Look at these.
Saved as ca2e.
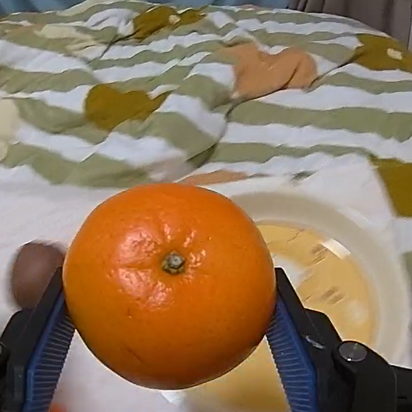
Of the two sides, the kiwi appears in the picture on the left.
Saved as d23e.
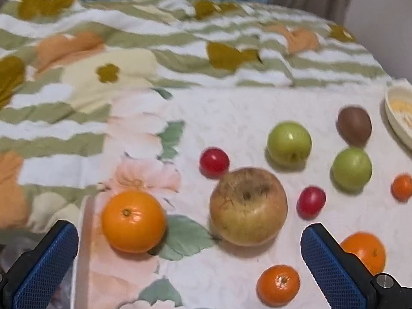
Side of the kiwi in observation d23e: right.
